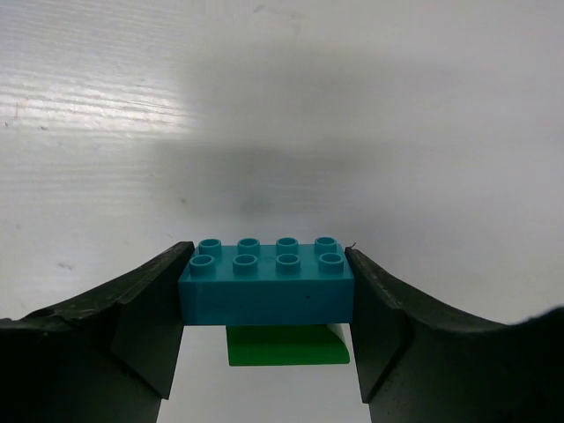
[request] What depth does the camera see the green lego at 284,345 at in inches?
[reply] About 5.3in
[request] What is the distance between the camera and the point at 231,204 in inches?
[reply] About 8.3in
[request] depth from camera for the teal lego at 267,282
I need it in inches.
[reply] About 4.8in
